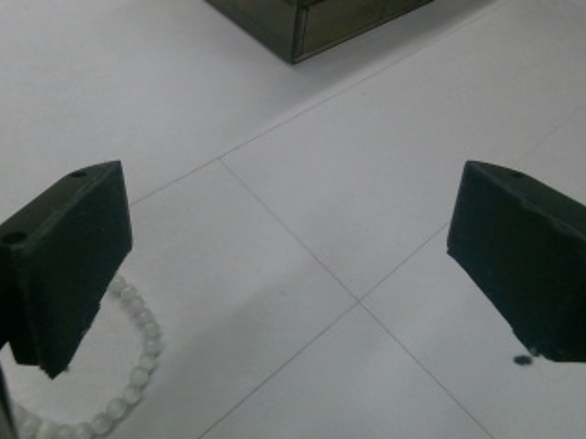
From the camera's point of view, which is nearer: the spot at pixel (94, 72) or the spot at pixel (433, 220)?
spot at pixel (433, 220)
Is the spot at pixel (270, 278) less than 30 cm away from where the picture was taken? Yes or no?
yes
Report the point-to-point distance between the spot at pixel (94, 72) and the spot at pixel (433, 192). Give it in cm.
19.2
